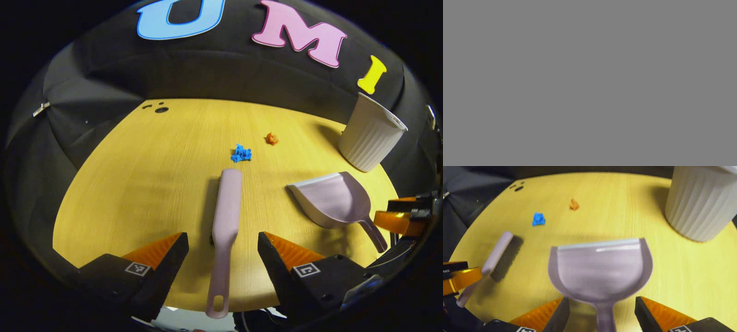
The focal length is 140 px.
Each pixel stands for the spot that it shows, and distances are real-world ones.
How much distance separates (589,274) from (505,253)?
10.10 inches

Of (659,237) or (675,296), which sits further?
(659,237)

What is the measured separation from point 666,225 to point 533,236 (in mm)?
375

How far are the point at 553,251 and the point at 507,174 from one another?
779 millimetres

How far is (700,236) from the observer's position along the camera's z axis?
0.807ft

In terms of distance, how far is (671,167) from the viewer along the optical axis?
41.1 centimetres

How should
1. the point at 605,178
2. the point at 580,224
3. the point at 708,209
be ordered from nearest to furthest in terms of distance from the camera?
the point at 708,209
the point at 580,224
the point at 605,178

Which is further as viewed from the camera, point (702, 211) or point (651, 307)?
point (702, 211)

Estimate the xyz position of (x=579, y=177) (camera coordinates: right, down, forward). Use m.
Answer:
(-0.056, -0.386, 0.554)

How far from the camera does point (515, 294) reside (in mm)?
263

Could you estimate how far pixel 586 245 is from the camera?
28.8cm

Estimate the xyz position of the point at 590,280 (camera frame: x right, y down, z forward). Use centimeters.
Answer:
(0.1, 7.2, 25.9)

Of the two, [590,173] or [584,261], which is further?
[590,173]

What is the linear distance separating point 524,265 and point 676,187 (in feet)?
1.376

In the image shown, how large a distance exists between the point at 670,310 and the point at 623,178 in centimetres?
60.0

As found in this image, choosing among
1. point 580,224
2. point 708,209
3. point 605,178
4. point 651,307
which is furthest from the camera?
point 605,178

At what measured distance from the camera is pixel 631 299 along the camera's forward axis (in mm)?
228

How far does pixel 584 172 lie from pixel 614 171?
150mm

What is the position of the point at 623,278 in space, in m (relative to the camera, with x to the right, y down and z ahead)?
(0.066, 0.067, 0.252)

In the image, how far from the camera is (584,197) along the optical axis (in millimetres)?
436

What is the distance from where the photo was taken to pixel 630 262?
26.7cm

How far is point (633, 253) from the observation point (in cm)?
27.5

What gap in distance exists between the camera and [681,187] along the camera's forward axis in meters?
0.205
